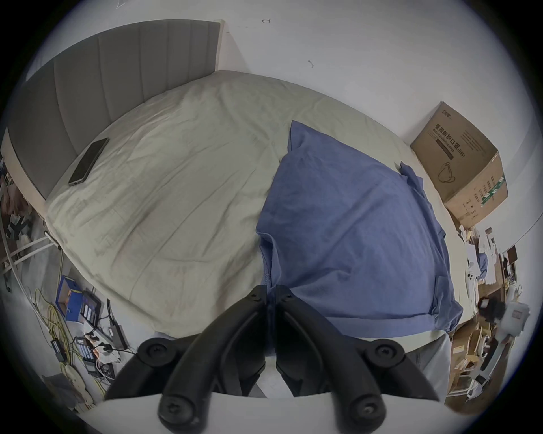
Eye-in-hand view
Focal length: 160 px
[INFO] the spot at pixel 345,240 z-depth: 0.240 m
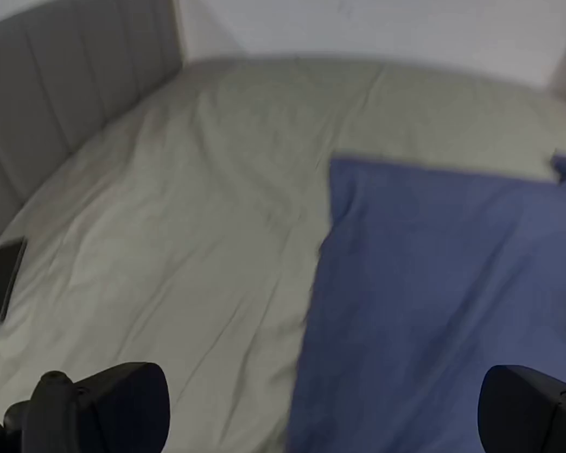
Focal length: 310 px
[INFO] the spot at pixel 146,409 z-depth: 0.075 m
